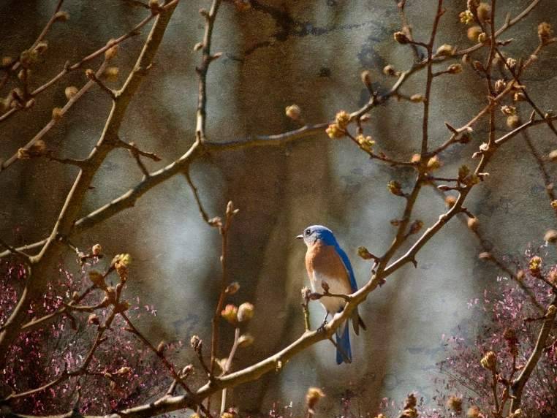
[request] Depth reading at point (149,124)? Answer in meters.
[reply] about 1.28 meters
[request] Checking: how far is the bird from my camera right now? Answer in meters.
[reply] about 1.16 meters
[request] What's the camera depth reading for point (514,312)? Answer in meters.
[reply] about 1.14 meters
